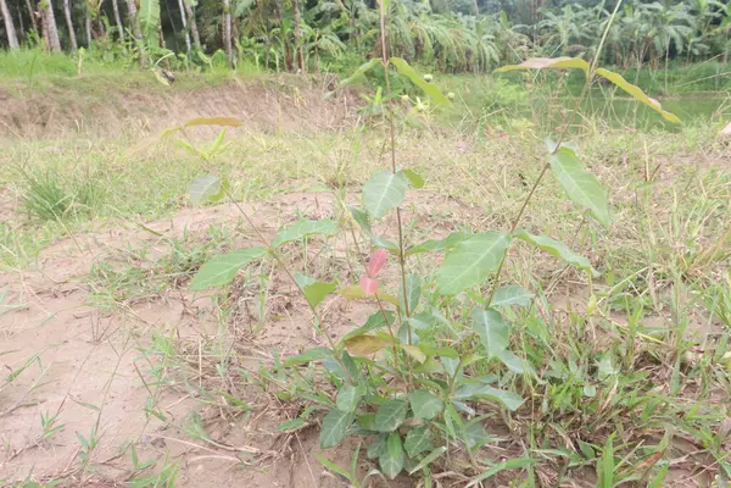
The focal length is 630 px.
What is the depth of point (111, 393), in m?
1.255
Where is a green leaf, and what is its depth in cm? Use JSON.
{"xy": [548, 65], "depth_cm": 80.2}
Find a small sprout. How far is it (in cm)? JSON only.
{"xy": [373, 271], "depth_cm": 90.3}
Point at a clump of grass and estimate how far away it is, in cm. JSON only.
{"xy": [60, 195], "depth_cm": 242.2}
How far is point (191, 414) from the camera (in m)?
1.187
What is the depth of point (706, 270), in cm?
147.1
